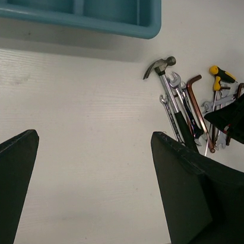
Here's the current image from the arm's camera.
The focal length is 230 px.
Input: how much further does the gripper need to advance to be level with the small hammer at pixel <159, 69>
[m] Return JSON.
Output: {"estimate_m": 0.284}
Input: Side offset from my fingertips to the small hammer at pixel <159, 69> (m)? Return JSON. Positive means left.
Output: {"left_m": -0.119}
